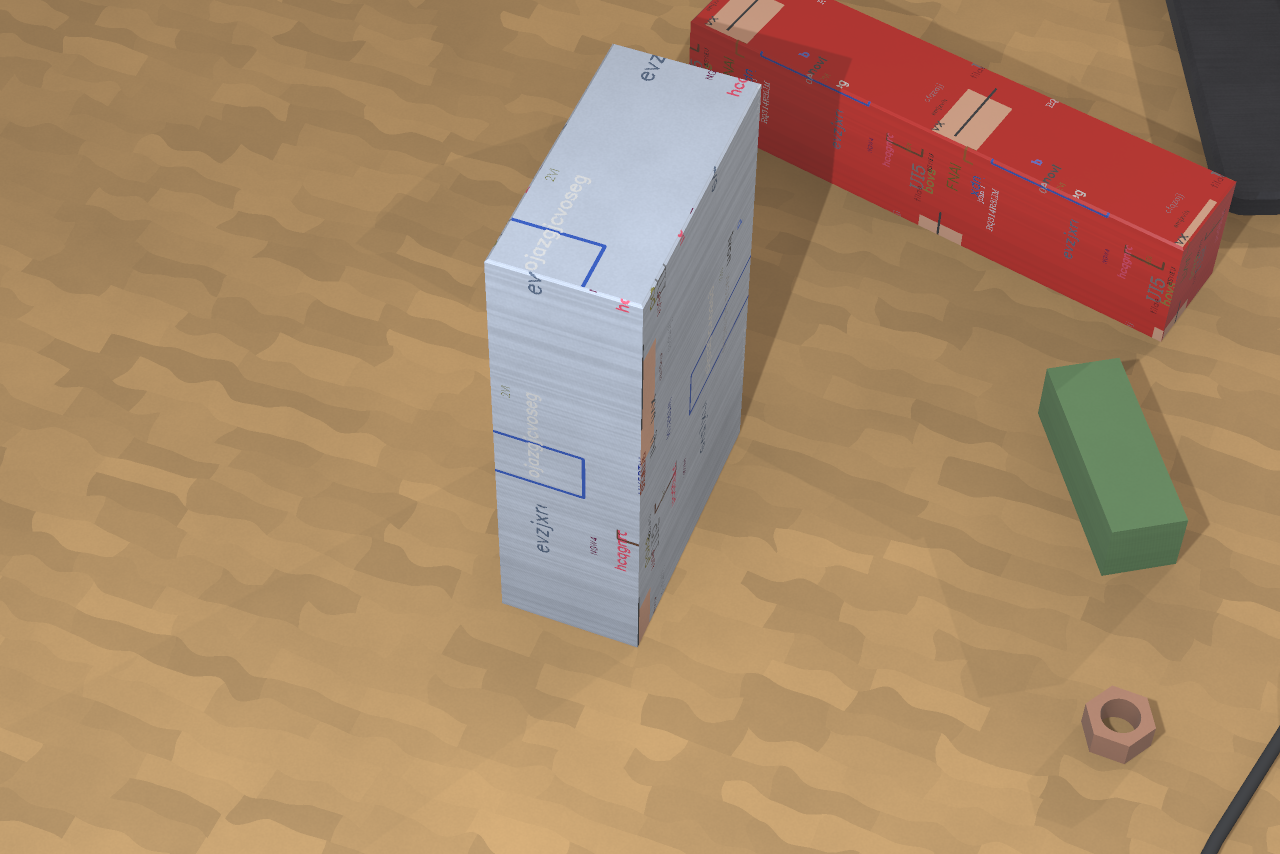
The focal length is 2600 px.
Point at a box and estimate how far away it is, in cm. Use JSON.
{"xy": [621, 339], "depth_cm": 70.6}
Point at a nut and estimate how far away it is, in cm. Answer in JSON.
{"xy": [1124, 710], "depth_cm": 79.8}
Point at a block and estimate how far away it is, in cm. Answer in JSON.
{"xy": [1112, 467], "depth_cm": 83.5}
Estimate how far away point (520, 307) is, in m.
0.713
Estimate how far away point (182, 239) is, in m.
0.927
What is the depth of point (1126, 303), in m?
0.897
